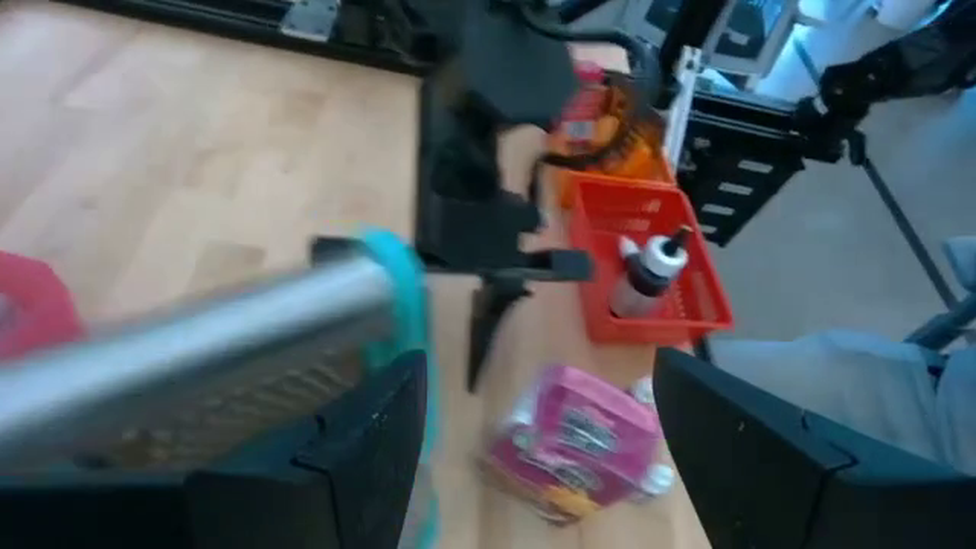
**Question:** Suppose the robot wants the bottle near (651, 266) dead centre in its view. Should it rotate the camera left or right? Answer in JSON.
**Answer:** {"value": "right"}

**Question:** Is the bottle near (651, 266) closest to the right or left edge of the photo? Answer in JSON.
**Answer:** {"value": "right"}

